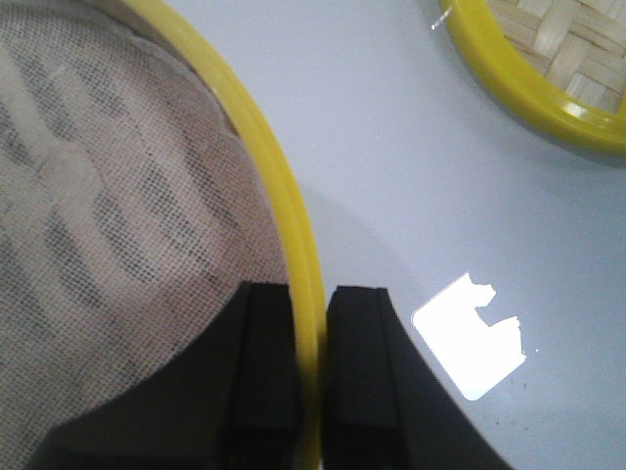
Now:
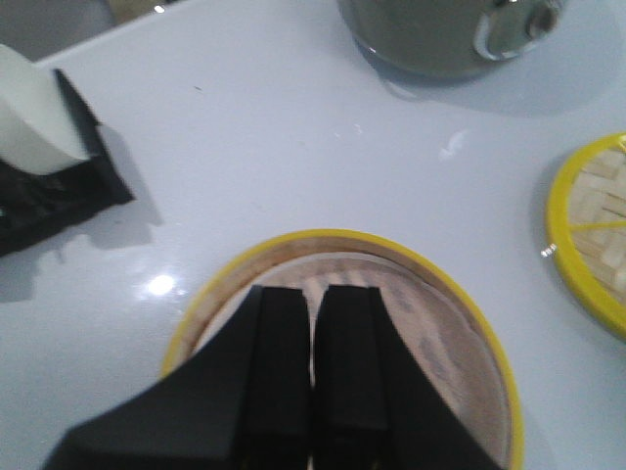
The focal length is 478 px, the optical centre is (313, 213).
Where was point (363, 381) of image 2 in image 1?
on the gripper
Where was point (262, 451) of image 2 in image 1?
on the gripper
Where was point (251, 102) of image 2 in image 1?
out of view
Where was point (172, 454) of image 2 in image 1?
on the gripper
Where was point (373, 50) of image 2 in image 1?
out of view
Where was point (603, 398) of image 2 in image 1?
[510, 225]
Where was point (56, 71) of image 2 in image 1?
out of view
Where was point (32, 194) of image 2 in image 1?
out of view
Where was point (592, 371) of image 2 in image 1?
[495, 187]
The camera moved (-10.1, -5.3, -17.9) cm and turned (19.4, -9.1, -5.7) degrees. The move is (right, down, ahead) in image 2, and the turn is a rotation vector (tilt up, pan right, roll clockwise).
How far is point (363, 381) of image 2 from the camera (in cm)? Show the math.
In image 1: it moves with the camera, so can't triangulate
Estimated depth ≈ 8.1 cm
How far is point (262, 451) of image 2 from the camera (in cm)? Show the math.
In image 1: it moves with the camera, so can't triangulate
Estimated depth ≈ 7.2 cm
